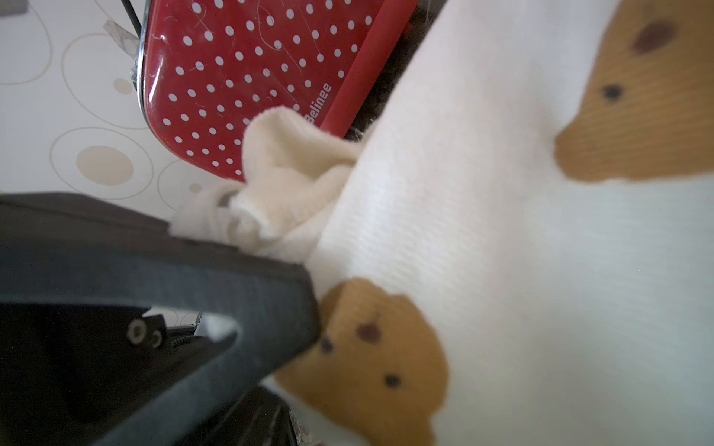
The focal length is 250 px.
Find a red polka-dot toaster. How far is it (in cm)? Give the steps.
Location: (234, 58)
Edge pixels: (137, 90), (369, 90)
Span in pixels = 369 - 137 = 232 px
Real span: about 20.9 cm
Distance = focal length * real span / span in pixels = 250 * 20.9 / 232 = 22.5 cm
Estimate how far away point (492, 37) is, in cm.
5.7
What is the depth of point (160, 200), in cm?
40.9
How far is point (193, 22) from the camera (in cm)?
19.6
